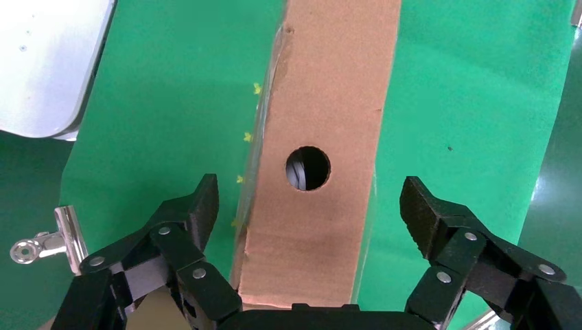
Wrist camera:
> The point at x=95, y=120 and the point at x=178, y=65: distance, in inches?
Estimated: 4.6 inches.
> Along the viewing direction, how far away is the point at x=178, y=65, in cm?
It's about 36.2 centimeters away.
